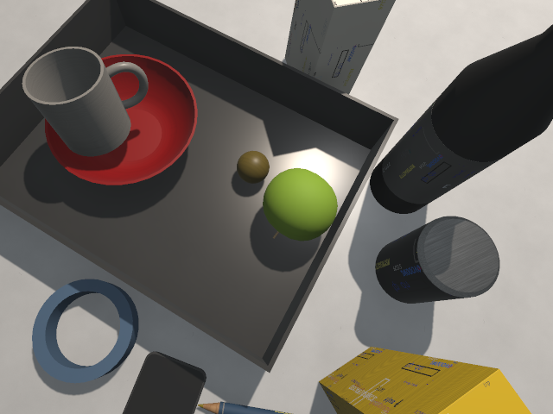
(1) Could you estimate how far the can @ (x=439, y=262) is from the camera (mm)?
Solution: 325
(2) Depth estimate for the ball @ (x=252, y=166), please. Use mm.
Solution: 410
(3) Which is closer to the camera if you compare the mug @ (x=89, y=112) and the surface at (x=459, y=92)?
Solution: surface at (x=459, y=92)
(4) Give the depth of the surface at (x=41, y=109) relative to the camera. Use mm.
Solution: 330
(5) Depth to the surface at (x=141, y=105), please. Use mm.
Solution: 456
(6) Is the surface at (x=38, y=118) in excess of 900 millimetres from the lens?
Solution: nope
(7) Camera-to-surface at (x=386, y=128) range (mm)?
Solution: 428
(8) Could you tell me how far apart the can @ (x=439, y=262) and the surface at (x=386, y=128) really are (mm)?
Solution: 174
